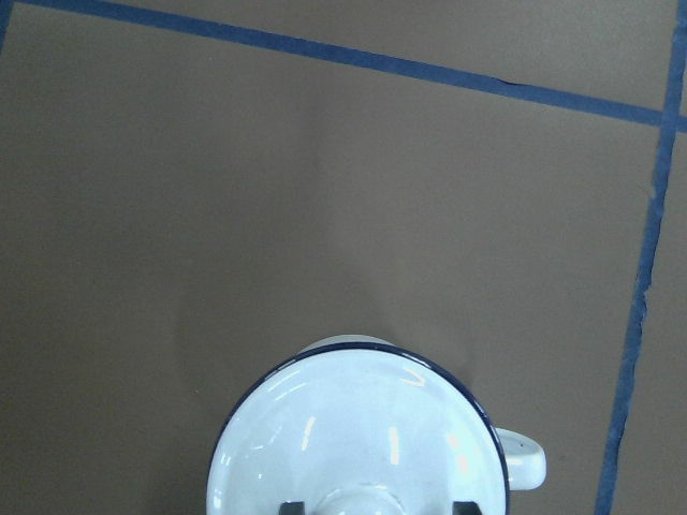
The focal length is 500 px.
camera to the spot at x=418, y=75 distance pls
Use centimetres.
29.3 cm
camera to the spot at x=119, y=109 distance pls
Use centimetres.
29.3 cm
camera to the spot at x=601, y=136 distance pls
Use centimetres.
29.2 cm
